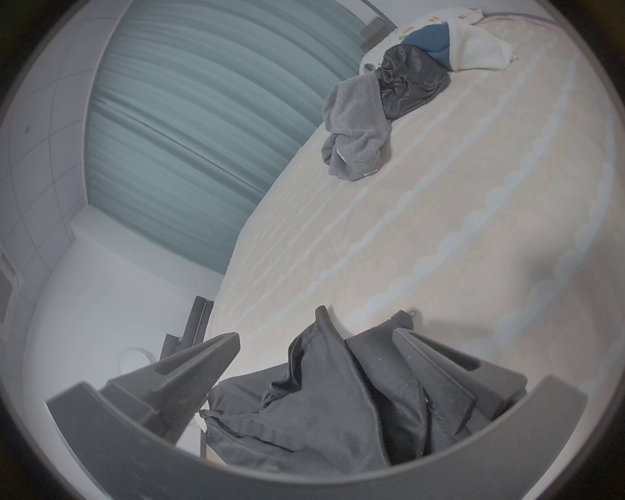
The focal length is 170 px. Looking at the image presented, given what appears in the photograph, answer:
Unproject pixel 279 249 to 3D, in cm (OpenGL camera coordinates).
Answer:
(-8.3, 0.2, -42.9)

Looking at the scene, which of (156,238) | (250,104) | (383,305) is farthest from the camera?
(156,238)

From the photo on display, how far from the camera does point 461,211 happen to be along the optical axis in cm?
11.7

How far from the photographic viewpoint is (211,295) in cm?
225.9

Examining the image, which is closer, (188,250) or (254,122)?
(254,122)

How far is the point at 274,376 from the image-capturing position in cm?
21.2

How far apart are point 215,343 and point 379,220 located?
0.657 feet

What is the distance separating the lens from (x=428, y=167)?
16.5cm

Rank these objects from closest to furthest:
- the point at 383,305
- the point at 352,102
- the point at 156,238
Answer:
the point at 383,305 → the point at 352,102 → the point at 156,238

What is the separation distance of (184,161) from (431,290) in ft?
6.392

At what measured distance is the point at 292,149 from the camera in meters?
1.305

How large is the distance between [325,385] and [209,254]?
2516mm

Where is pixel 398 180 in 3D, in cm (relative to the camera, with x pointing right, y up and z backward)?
(11.5, 9.2, -19.8)

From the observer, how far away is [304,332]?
0.207 m

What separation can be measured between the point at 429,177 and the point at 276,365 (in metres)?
0.327

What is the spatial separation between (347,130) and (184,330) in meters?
2.666

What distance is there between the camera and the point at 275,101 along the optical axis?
1020mm

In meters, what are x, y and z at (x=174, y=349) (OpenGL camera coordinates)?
(-1.664, -1.204, -1.509)

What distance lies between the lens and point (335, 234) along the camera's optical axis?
26.0 centimetres

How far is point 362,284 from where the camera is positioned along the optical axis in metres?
0.177

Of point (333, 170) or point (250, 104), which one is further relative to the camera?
point (250, 104)

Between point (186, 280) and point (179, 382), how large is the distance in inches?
106.36
